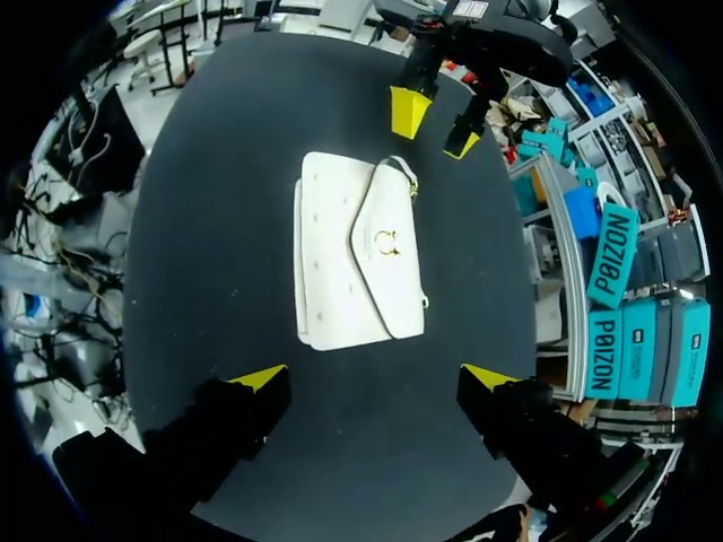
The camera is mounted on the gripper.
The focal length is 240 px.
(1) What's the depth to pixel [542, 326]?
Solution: 104.0 cm
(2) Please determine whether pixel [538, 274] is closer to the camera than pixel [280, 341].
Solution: no
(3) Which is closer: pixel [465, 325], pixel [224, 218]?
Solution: pixel [224, 218]
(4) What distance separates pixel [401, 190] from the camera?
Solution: 26.9 cm
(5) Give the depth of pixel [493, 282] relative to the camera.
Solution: 38.1 cm
